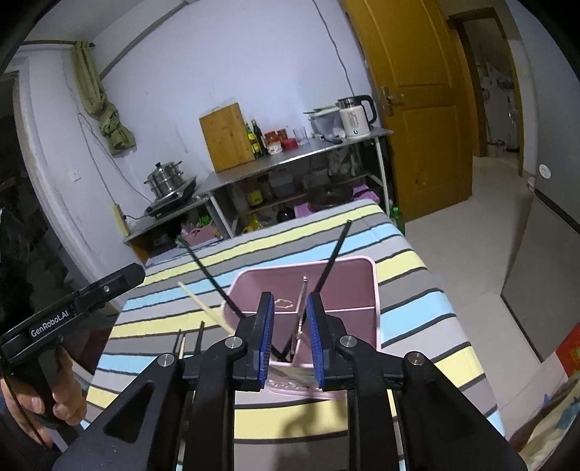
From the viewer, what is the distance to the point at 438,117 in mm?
1084

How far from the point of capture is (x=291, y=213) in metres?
1.611

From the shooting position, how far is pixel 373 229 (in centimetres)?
45.5

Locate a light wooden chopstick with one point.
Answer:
(205, 306)

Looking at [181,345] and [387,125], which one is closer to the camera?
[181,345]

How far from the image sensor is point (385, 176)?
122.9 cm

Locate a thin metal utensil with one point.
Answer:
(302, 308)

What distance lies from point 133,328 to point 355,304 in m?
0.529

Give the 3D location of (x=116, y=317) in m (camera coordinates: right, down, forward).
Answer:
(-1.653, 0.717, 1.590)

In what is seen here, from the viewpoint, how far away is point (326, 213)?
571 millimetres

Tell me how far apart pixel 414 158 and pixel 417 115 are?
0.298 meters

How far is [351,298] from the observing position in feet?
0.746

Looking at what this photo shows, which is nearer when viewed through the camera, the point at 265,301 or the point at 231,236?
the point at 265,301

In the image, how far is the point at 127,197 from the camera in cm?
134.2

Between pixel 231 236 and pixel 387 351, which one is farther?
pixel 231 236

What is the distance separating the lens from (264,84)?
1251 mm

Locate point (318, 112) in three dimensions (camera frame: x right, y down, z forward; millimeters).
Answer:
(186, -788, 1182)

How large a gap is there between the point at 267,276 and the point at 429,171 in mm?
1561

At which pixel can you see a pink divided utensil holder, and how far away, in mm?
[363,265], 204 mm

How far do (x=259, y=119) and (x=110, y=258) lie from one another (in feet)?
4.514
